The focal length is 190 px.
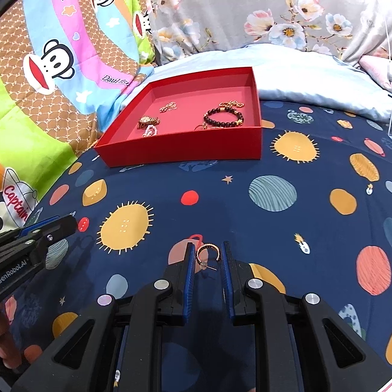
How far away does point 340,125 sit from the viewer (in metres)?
0.26

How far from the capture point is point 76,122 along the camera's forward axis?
0.40 m

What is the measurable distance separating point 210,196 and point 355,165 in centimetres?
20.4

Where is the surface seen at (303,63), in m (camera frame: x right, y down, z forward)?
(0.488, -0.633, 0.600)

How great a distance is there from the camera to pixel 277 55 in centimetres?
71.0

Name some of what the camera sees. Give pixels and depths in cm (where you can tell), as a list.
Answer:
- red tray [177,148]: 22.6 cm
- gold hoop earring [206,253]

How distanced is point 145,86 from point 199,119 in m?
0.18

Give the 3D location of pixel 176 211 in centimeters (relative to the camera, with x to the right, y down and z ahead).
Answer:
(-2.0, 1.6, 19.2)

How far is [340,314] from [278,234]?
0.09m

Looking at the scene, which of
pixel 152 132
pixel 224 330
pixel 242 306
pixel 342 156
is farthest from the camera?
pixel 152 132

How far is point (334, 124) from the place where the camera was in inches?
10.20

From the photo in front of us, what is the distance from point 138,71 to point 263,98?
57.2cm

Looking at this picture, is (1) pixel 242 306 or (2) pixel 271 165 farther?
(2) pixel 271 165

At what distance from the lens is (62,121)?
14.20 inches

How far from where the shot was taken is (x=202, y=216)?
0.591 feet

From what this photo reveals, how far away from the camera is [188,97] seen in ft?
1.22

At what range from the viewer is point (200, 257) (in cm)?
15.0

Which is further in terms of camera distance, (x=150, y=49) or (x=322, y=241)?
(x=150, y=49)
